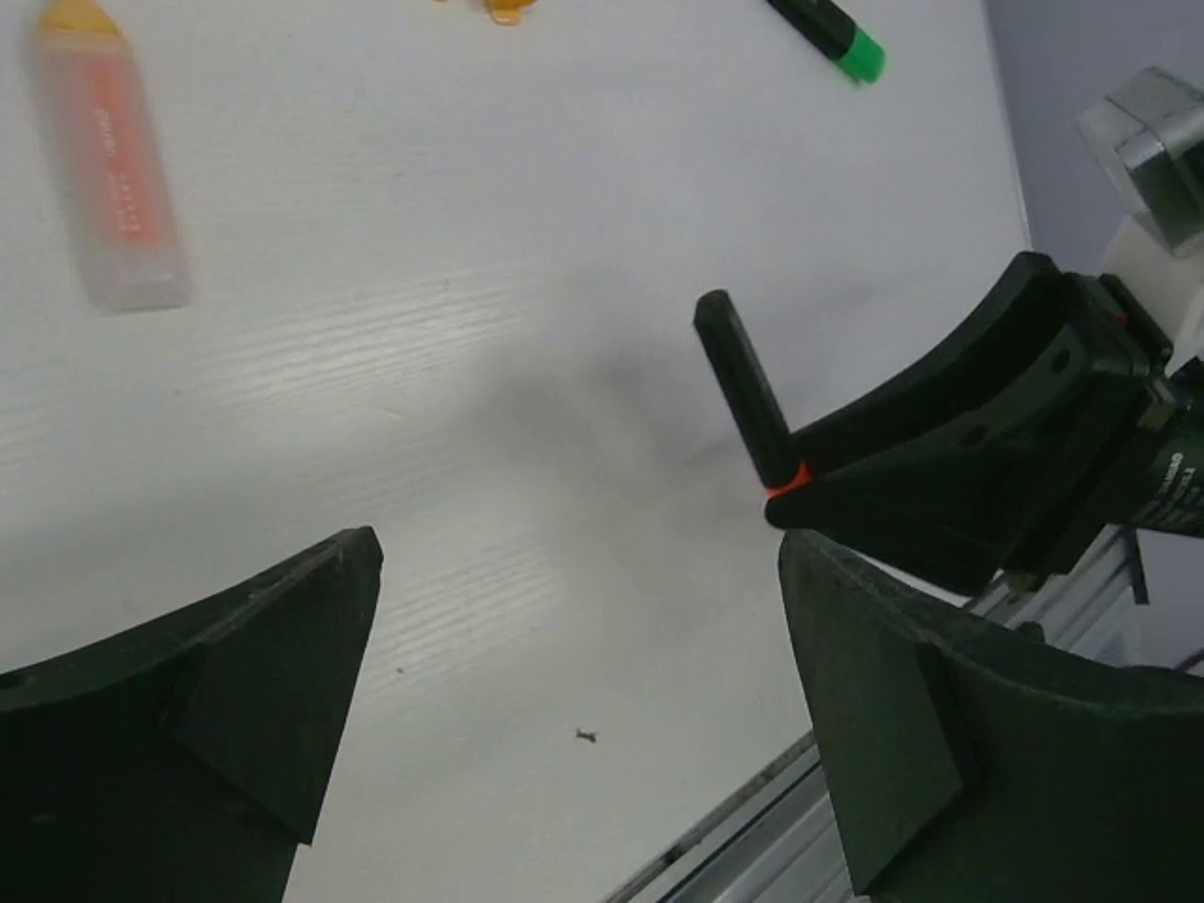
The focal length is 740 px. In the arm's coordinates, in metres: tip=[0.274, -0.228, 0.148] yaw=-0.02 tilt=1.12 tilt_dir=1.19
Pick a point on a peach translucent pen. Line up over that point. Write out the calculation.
Peach translucent pen: pixel (126, 239)
Spot straight below the gripper: (359, 546)
Offset right in the picture ~ -0.077 m
Offset up in the picture ~ 0.090 m
Picture right, in the arm's axes = (cos(yaw), sin(yaw)) = (cos(-0.02), sin(-0.02)) = (1.000, -0.020)
Picture up, in the arm's axes = (-sin(yaw), cos(yaw)) = (0.020, 1.000)
Move = offset right * picture right + offset up * picture up = -0.077 * (1.000, -0.020) + 0.090 * (0.020, 1.000) = (-0.075, 0.092) m
Target = tip + move = (0.274, -0.228) + (-0.075, 0.092) = (0.199, -0.136) m
Distance to move = sqrt((-0.075)**2 + 0.092**2) = 0.119 m
Lined up to begin with (within 0.02 m)? 0.119 >= 0.02, so no
